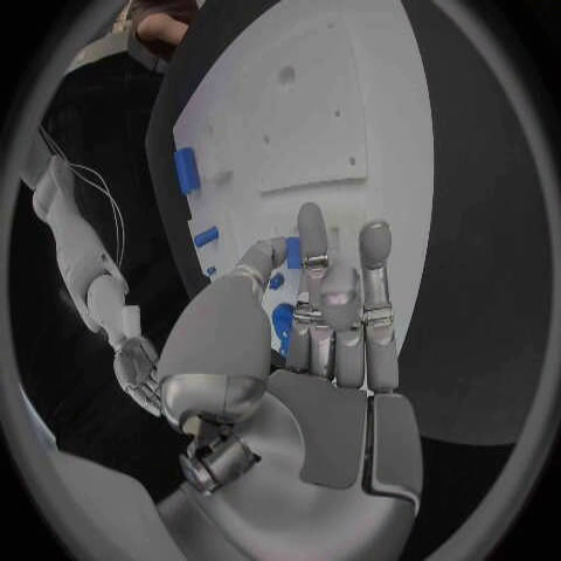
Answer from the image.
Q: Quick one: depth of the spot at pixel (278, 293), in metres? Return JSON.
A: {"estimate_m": 0.217}
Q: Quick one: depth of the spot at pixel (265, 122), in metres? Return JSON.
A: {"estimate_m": 0.123}
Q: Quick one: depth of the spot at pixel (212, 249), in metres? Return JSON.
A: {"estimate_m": 0.257}
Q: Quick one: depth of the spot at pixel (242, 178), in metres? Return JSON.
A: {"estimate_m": 0.172}
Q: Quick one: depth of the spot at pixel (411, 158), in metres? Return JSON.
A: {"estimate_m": 0.080}
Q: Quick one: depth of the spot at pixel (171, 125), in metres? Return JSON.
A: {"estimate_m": 0.226}
